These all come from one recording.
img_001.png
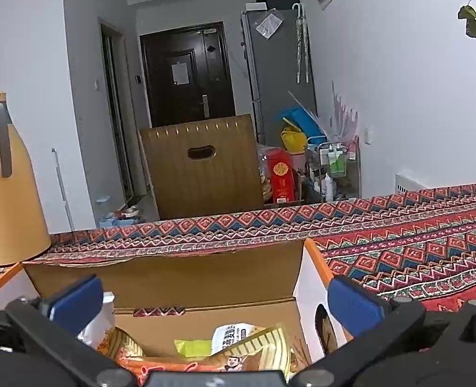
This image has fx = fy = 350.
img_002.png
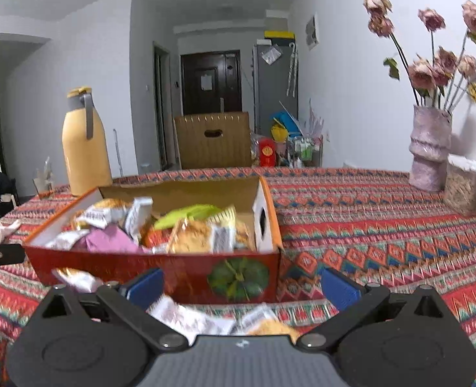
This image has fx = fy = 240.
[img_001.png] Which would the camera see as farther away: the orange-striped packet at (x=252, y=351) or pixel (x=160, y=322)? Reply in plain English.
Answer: Pixel (x=160, y=322) lies farther out.
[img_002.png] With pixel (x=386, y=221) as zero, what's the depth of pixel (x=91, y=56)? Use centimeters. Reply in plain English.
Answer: 184.7cm farther.
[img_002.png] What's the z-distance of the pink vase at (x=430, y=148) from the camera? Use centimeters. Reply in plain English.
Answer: Roughly 48.3cm.
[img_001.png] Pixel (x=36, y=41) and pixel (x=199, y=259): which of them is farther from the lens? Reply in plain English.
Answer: The farther one is pixel (x=36, y=41).
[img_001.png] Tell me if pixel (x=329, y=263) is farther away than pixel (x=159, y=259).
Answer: yes
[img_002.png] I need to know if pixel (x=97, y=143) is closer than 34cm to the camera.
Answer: no
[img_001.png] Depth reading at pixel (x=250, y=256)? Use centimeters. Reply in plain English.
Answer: Its depth is about 33.1cm.
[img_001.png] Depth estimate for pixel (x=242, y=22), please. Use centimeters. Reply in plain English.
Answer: I'd say 277.7cm.
